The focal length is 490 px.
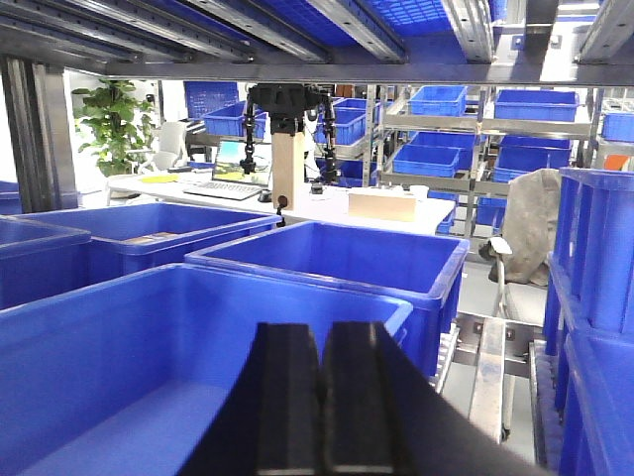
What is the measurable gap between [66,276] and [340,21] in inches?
20.53

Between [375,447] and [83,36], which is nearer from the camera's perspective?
[375,447]

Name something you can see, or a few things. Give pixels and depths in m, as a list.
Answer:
- bright-blue bin (130, 368): 0.563 m

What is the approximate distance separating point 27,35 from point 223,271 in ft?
2.131

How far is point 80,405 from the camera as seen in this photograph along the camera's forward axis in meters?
0.500

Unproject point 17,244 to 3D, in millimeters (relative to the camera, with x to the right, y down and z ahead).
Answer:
(-384, 30, 636)

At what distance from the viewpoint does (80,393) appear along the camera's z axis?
498 millimetres

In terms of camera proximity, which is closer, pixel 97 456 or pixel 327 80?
pixel 97 456

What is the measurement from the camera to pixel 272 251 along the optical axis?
35.10 inches

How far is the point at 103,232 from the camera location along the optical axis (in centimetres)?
105.1

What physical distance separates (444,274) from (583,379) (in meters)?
0.287

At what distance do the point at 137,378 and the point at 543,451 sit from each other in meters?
0.488

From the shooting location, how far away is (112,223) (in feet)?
3.497

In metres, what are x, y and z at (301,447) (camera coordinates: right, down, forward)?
(-0.002, 0.036, 0.078)

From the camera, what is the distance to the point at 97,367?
20.28 inches

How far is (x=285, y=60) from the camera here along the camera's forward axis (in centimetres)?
97.4

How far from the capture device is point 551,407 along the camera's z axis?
0.683m

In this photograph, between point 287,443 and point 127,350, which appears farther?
point 127,350
